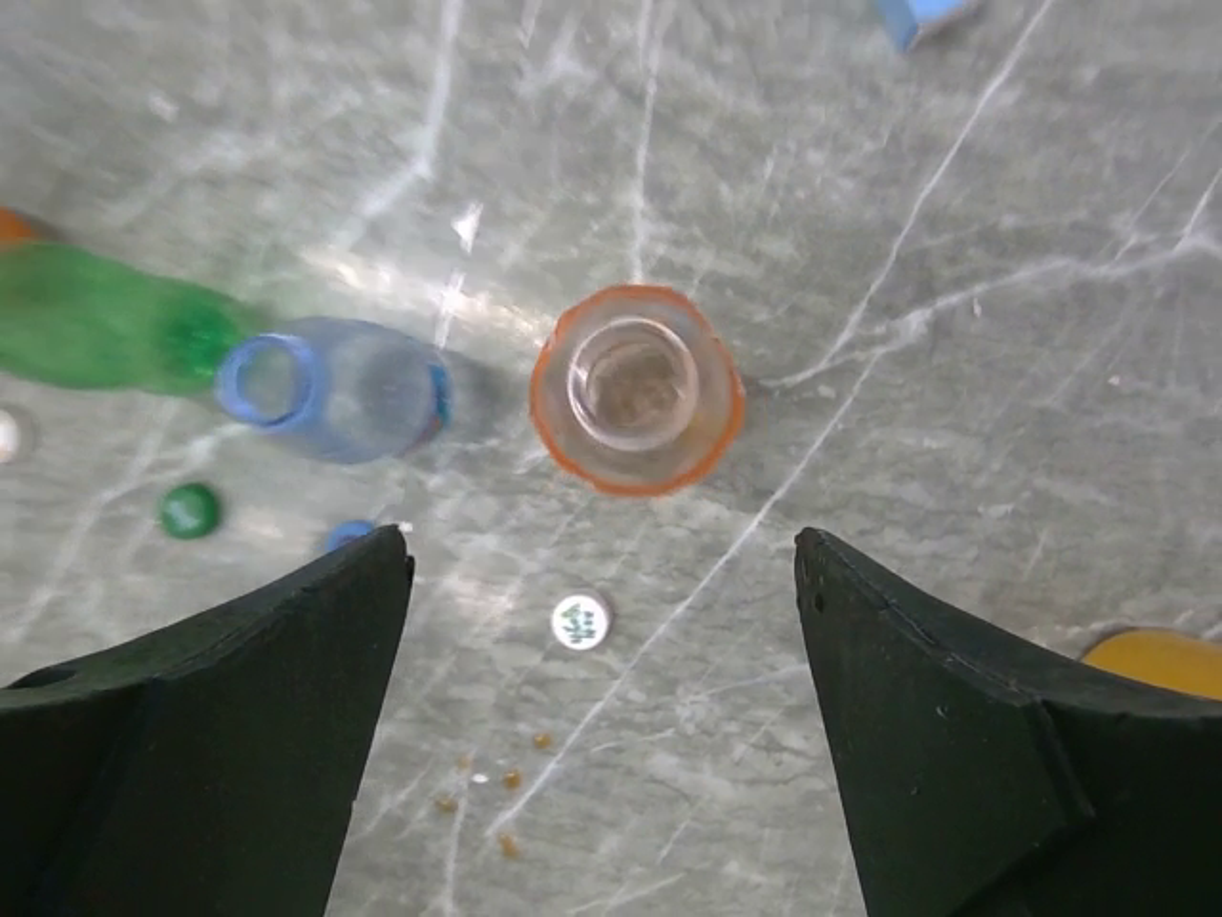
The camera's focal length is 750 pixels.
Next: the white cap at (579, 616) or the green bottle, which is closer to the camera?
green bottle
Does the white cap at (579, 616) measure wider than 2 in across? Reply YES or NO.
NO.
